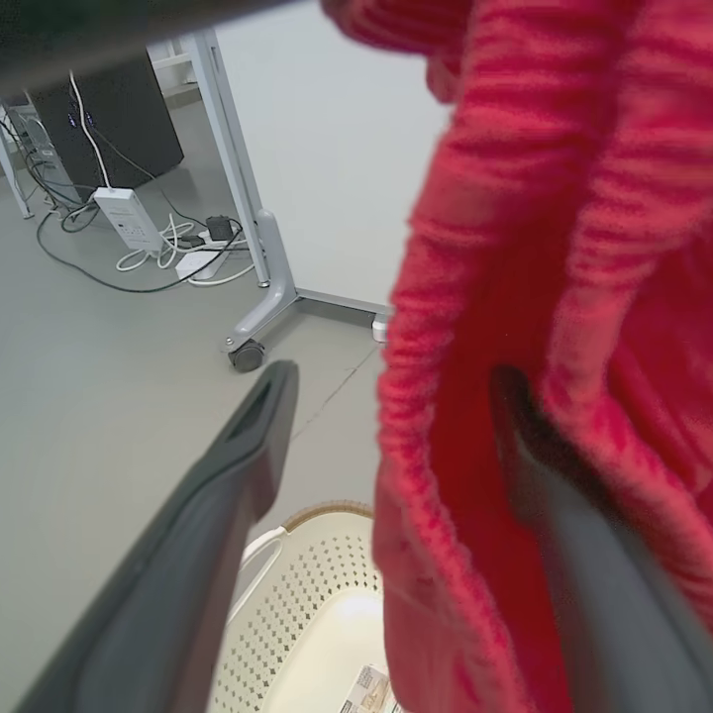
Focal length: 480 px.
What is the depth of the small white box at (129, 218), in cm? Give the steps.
Physical size ≈ 18.7 cm
Endpoints: (109, 188), (151, 252)
Size in pixels = √((151 − 109)² + (252 − 188)²) = 77 px
Distance from the camera = focal length × physical size / size in pixels = 480 × 18.7 / 77 = 116.6 cm
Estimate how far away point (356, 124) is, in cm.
68.9
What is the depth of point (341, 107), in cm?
68.3
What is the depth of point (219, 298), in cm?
111.8
